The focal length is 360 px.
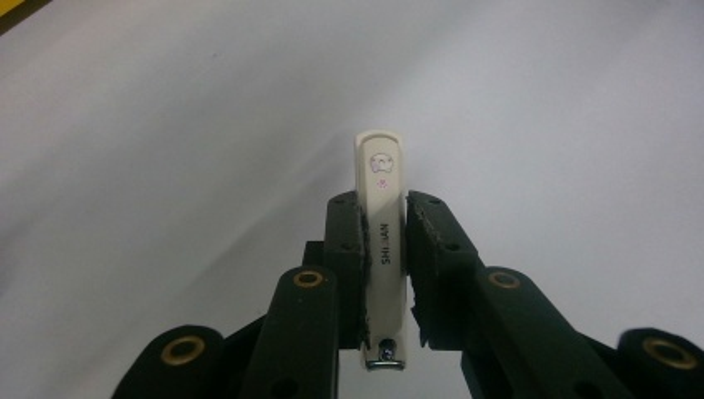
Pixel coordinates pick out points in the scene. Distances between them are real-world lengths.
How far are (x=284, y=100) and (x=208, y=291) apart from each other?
82mm

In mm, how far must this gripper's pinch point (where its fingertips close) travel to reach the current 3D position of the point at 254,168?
60

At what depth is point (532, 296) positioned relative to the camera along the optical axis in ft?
0.216

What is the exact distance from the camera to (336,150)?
0.490ft

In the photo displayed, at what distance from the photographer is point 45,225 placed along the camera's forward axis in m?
0.130

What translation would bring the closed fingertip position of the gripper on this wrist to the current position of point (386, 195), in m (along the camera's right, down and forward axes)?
(-0.001, -0.009, -0.023)

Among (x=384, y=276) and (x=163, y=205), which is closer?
(x=384, y=276)

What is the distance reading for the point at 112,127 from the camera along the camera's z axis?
140 millimetres

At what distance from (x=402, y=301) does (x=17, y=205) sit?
0.142 m

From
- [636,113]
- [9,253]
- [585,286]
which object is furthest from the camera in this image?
[636,113]

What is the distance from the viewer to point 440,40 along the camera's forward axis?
0.168 m

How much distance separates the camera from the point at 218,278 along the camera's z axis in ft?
0.436

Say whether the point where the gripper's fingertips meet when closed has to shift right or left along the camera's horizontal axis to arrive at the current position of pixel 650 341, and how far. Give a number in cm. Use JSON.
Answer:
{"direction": "right", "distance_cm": 3.9}

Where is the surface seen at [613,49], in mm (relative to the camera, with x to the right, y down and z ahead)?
(131, -76, 179)

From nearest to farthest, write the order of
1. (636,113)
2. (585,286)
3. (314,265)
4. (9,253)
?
(314,265) < (9,253) < (585,286) < (636,113)

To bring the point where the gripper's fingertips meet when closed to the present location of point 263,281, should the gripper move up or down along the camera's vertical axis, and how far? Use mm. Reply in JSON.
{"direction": "down", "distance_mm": 23}

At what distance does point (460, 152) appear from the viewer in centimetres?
15.7

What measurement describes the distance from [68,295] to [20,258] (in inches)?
0.85

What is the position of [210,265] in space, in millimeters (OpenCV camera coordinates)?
(-53, 24, 134)

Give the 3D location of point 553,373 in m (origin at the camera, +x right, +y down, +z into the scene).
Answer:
(0.027, 0.023, 0.048)

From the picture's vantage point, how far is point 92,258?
5.09 inches

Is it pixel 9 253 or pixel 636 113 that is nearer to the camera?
pixel 9 253

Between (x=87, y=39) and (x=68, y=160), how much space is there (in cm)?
5.2

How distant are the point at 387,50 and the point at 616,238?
0.131 metres

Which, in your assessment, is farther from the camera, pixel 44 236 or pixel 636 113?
pixel 636 113

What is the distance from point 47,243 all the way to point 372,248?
0.399 ft

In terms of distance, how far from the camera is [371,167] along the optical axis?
9.1cm
